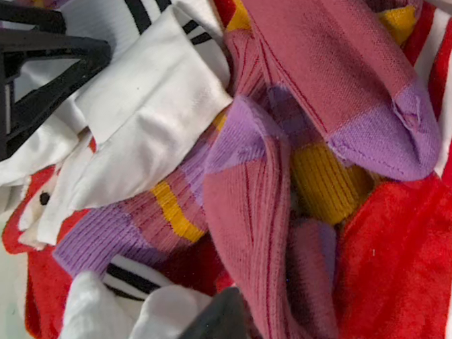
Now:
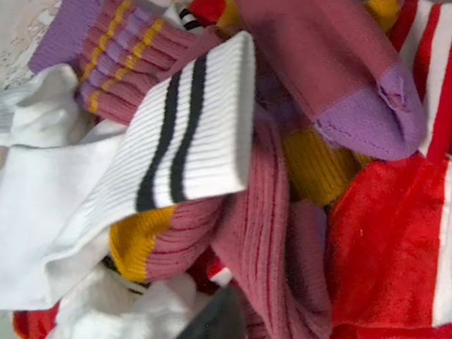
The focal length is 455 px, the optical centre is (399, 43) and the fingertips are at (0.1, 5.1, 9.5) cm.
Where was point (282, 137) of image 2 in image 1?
[291, 151]
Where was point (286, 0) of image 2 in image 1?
[299, 10]
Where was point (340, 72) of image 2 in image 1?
[355, 88]
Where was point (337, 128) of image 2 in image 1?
[351, 147]
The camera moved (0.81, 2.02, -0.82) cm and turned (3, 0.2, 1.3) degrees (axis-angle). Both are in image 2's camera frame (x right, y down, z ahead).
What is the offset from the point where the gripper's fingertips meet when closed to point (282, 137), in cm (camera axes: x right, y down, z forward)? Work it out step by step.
In image 1: (291, 151)
Lens distortion: small
Corrected for the turn = (291, 151) rotated by (-3, -0.2, -1.3) degrees = (291, 179)
Disparity in y = 179 - 137 = 42 px
Pixels from centre = 179 - 43 = 136 px
Depth = (focal length * move down - pixels from centre * move ahead) / disparity = (455 * 2.02 - 136 * (-0.82)) / 42 = (919.1 - (-111.52)) / 42 = 1030.62 / 42 = 24.5 cm
Right of the camera ≈ -6.4 cm
Down from the camera ≈ 4.8 cm
Offset = (right, down, depth) - fingertips = (-6.4, 4.8, 24.5) - (0.1, 5.1, 9.5) = (-6.5, -0.3, 15.0) cm
Between the fingers? no
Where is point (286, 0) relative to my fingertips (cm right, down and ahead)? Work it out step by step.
In image 1: (299, 10)
Lens distortion: small
Corrected for the turn = (299, 10) rotated by (-3, -0.2, -1.3) degrees = (297, 36)
Disparity in y = 36 - 0 = 36 px
Pixels from centre = 36 - 43 = -7 px
Depth = (focal length * move down - pixels from centre * move ahead) / disparity = (455 * 2.02 - (-7) * (-0.82)) / 36 = (919.1 - 5.74) / 36 = 913.36 / 36 = 25.4 cm
Right of the camera ≈ -6.4 cm
Down from the camera ≈ -2.2 cm
Offset = (right, down, depth) - fingertips = (-6.4, -2.2, 25.4) - (0.1, 5.1, 9.5) = (-6.5, -7.3, 15.9) cm
Between the fingers? no
